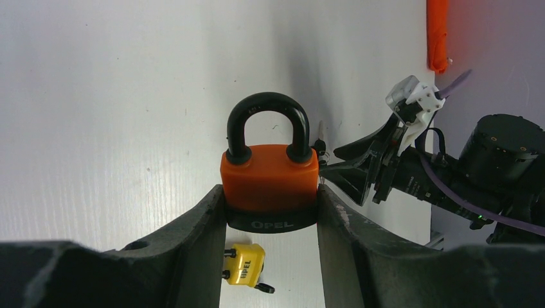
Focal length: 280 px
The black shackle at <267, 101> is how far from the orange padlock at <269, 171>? 3.2 centimeters
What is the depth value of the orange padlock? 12.0 centimeters
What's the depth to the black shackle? 10.4 centimeters
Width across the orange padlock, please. 4.2 centimeters
